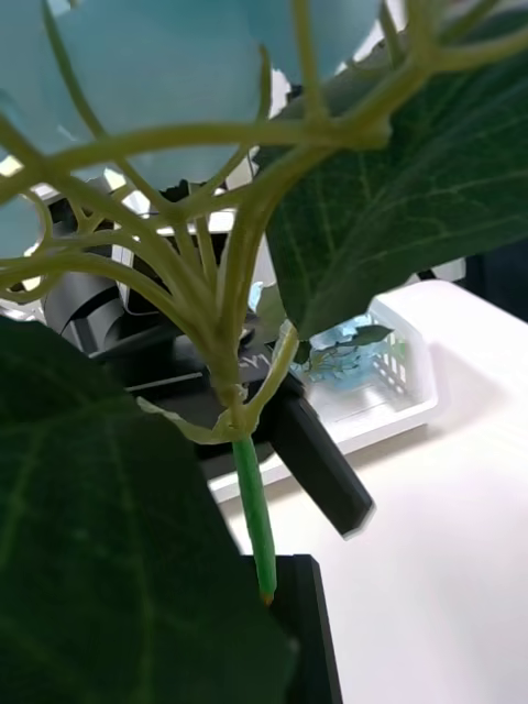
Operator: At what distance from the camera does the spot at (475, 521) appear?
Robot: 41.1 centimeters
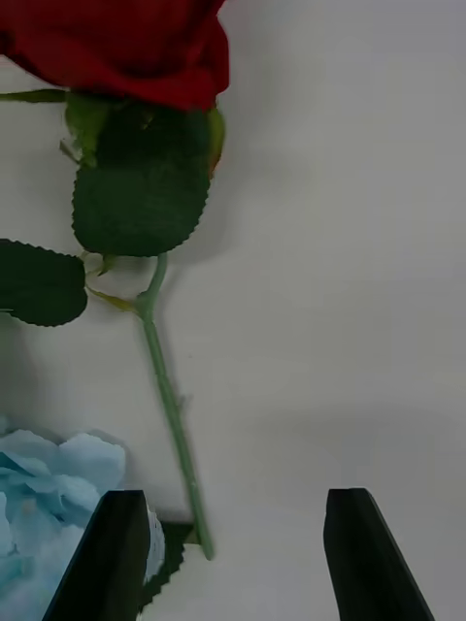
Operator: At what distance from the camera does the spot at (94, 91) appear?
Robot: 10.6 centimeters
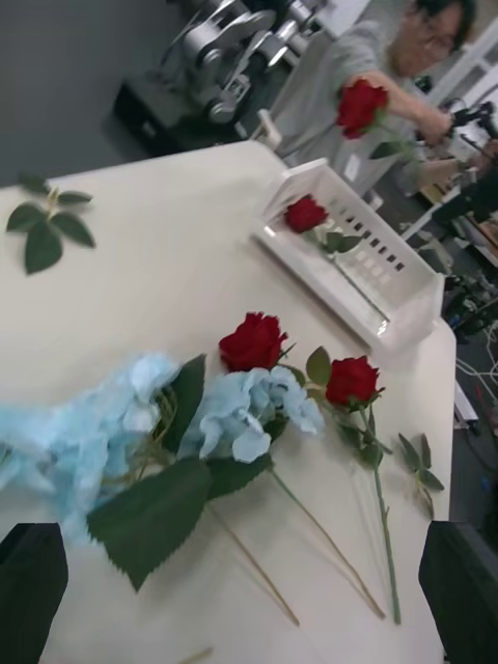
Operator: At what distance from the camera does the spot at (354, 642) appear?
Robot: 39.2 centimeters
